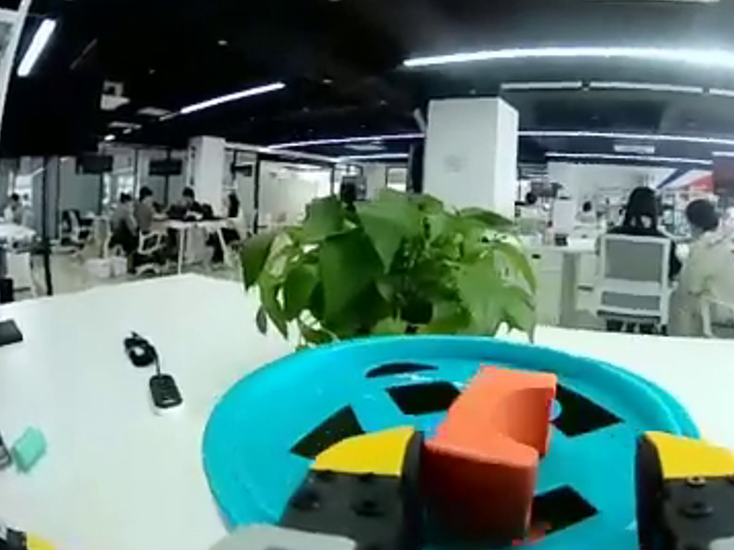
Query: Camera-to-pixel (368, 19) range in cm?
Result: 328 cm.
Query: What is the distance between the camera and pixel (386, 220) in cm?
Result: 42 cm.
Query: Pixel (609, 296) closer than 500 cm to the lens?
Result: Yes.
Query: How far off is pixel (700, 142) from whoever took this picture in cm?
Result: 411 cm.
